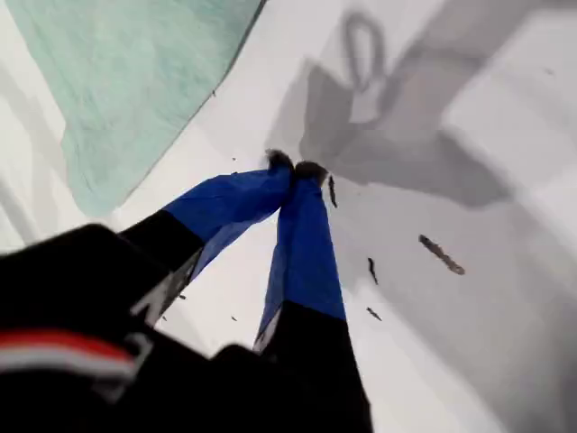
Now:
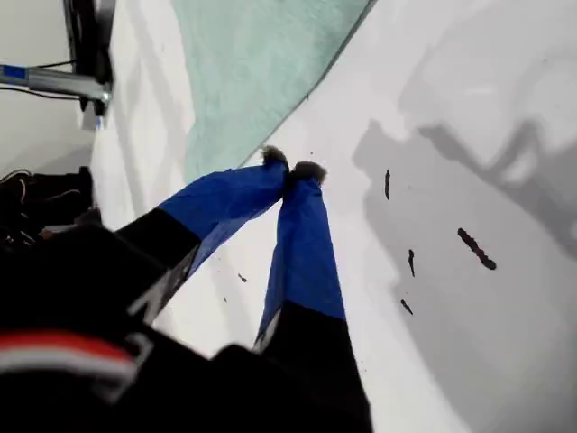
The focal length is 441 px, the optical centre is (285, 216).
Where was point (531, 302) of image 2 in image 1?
[508, 305]
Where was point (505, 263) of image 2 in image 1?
[474, 269]
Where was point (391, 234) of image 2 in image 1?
[344, 243]
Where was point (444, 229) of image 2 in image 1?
[404, 236]
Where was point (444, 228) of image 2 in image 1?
[405, 235]
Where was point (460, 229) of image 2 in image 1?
[421, 236]
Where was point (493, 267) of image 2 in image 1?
[462, 272]
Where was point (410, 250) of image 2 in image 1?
[370, 258]
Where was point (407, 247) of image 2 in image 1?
[367, 255]
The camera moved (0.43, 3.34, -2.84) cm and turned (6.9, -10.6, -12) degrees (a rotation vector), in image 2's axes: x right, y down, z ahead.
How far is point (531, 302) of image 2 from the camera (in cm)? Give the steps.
Same point in image 1: (508, 305)
Lens distortion: small
Without the rotation = (508, 305) rotated by (-6.9, 10.6, 12) degrees = (600, 438)
Disparity in y = 438 - 302 = 136 px
Pixels from centre = 438 - 216 = 222 px
Depth = (focal length * move down - pixels from centre * move ahead) / disparity = (441 * 3.34 - 222 * (-2.84)) / 136 = (1472.94 - (-630.48)) / 136 = 2103.42 / 136 = 15.5 cm
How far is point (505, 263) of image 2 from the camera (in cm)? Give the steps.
Same point in image 1: (474, 269)
Lens distortion: small
Without the rotation = (474, 269) rotated by (-6.9, 10.6, 12) degrees = (563, 385)
Disparity in y = 385 - 263 = 122 px
Pixels from centre = 385 - 216 = 169 px
Depth = (focal length * move down - pixels from centre * move ahead) / disparity = (441 * 3.34 - 169 * (-2.84)) / 122 = (1472.94 - (-479.96)) / 122 = 1952.9 / 122 = 16.0 cm
